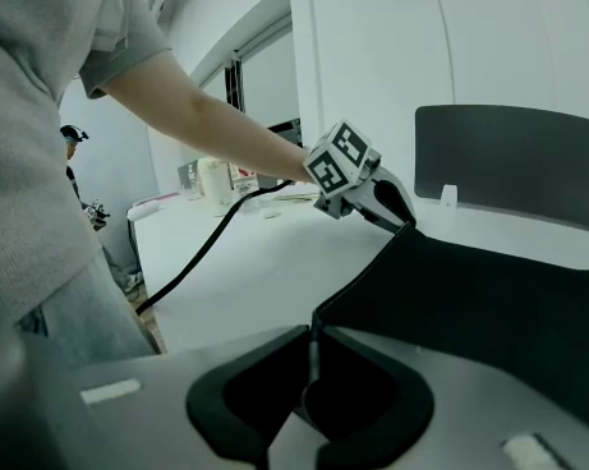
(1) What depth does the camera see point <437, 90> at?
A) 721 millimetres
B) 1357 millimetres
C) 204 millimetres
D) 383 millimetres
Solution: D) 383 millimetres
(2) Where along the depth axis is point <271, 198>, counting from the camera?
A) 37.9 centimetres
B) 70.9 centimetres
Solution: B) 70.9 centimetres
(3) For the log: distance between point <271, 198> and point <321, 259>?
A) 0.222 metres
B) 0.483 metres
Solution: B) 0.483 metres
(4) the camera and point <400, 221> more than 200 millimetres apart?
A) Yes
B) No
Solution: A) Yes
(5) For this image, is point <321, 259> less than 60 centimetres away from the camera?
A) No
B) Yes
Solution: B) Yes
